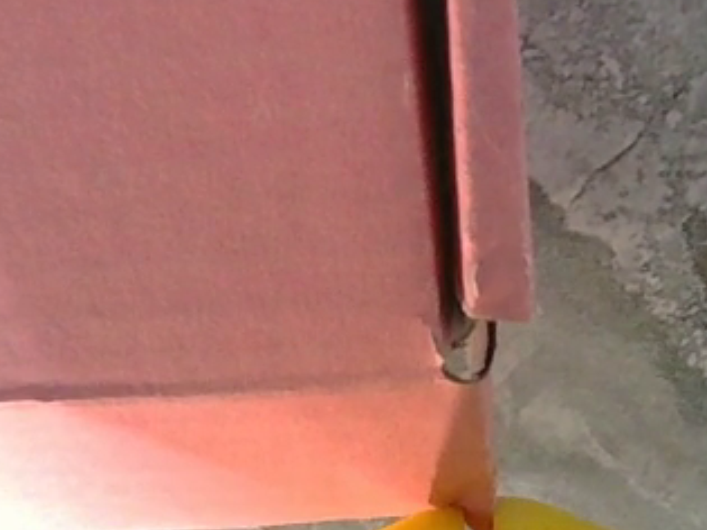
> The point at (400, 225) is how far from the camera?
0.083 m.
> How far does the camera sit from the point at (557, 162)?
0.092 m.
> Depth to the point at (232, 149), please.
0.084 m.
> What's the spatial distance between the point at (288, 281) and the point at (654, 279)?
0.040 m.
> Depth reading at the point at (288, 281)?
0.087 m.
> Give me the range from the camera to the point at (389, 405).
0.090 m.
